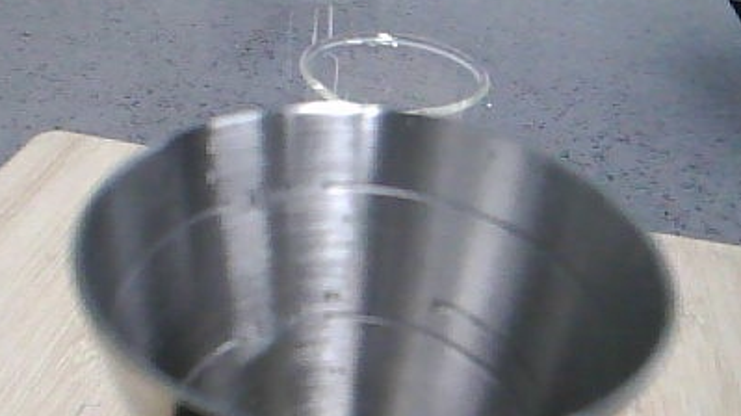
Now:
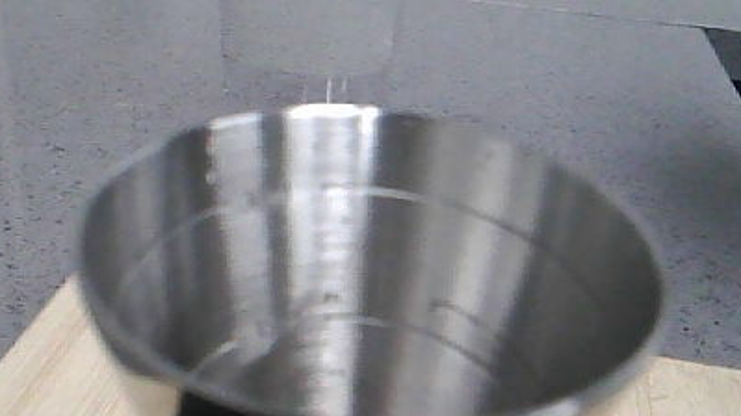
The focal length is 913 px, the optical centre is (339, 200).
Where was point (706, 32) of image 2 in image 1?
out of view
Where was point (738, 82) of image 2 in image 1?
[734, 2]
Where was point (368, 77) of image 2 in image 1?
out of view
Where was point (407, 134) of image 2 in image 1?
moved
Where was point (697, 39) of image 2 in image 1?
out of view
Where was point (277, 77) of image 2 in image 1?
out of view
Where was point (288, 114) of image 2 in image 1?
moved
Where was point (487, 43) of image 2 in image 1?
out of view
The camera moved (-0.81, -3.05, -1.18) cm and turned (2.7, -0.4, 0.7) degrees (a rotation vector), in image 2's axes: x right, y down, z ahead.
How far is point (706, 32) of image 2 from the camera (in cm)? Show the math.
In image 1: out of view, so can't triangulate
Depth by eye ≈ 72.7 cm
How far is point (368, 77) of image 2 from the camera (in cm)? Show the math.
In image 1: out of view, so can't triangulate
Depth by eye ≈ 57.0 cm
